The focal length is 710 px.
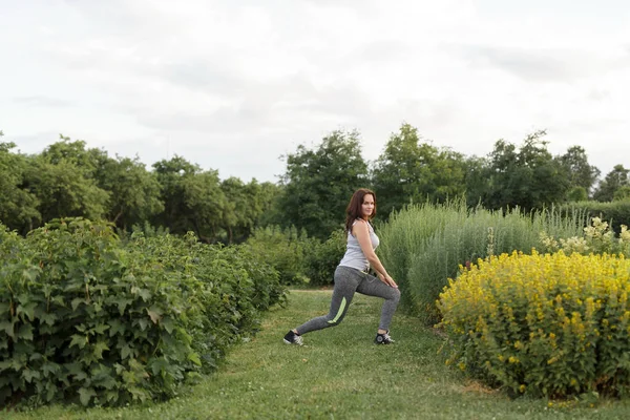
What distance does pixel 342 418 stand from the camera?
5.52 metres

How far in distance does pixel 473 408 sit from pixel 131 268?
3147 millimetres

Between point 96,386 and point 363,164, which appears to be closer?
point 96,386

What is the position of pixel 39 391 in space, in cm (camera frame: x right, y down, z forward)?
(-233, 153, 600)

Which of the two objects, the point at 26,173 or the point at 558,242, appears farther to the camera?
the point at 26,173

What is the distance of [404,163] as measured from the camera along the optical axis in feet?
155

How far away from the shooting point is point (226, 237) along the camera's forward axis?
74.0 m

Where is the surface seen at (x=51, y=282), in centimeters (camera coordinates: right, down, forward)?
(-231, 64, 626)

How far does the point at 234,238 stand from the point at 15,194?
33.5 metres

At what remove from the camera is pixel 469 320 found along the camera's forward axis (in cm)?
663

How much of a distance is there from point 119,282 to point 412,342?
433cm

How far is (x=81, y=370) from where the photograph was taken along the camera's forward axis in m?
6.07

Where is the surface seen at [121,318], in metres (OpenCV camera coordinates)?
(-1.67, 0.94, 6.14)

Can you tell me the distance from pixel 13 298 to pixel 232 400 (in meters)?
2.05

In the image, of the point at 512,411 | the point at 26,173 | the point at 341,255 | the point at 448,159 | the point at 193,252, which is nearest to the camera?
the point at 512,411

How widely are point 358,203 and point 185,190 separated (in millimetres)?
48826

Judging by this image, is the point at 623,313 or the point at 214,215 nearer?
the point at 623,313

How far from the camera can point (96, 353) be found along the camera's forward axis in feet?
19.5

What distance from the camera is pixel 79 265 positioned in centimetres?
630

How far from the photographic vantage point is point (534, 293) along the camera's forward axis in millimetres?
5957

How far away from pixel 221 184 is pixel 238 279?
55.4 meters

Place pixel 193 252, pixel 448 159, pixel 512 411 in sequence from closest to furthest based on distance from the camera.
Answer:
pixel 512 411 → pixel 193 252 → pixel 448 159

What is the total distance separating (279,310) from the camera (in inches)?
558
